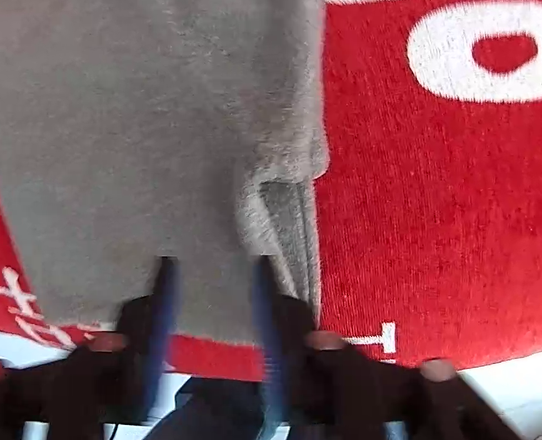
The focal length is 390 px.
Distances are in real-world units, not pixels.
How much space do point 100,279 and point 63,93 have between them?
0.372 feet

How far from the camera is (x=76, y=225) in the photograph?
204 mm

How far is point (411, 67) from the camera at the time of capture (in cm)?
18.5

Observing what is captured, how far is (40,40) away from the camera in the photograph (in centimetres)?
18.3

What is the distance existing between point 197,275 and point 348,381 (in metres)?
0.137

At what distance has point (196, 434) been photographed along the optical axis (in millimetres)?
347

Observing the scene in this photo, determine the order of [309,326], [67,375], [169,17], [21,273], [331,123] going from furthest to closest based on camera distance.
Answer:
[21,273], [331,123], [169,17], [309,326], [67,375]

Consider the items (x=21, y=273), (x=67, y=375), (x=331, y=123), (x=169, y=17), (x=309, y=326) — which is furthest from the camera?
(x=21, y=273)

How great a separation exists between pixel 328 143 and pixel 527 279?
0.505 feet

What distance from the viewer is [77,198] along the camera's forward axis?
0.199 m

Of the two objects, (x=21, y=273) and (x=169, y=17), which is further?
(x=21, y=273)

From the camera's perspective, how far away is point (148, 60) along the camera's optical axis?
17.3cm

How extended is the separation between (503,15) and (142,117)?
0.685 feet

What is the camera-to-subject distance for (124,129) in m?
0.183

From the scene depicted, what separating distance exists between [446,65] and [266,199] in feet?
0.397

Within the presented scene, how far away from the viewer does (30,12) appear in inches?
7.23

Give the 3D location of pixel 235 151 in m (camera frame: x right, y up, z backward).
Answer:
(-0.016, 0.031, -0.171)

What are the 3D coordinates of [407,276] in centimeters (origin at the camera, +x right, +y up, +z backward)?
(8.0, -3.4, -21.5)

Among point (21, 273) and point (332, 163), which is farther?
point (21, 273)

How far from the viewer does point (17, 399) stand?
0.208ft

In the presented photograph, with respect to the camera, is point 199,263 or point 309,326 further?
point 199,263

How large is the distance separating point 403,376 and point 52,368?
7.7cm

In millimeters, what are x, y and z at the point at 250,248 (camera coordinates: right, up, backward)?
(-10, -13, -183)
